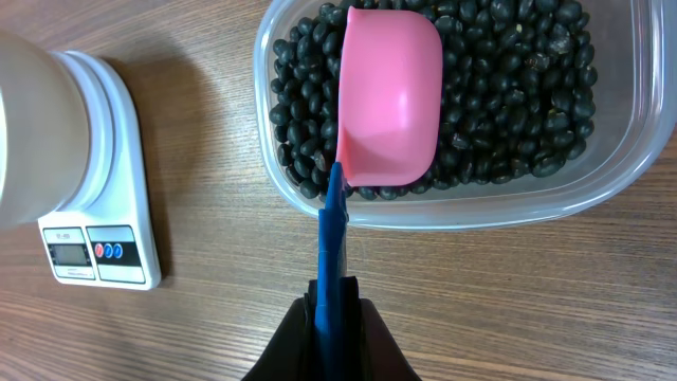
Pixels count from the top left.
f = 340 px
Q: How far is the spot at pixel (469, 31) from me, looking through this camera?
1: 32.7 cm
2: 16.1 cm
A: 2: 16.1 cm
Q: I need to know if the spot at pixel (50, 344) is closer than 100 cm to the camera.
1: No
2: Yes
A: 2: Yes
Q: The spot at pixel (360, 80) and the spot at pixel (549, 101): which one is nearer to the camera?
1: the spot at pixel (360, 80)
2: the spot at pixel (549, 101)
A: 1: the spot at pixel (360, 80)
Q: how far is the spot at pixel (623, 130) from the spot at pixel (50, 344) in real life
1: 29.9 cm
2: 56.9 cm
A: 2: 56.9 cm
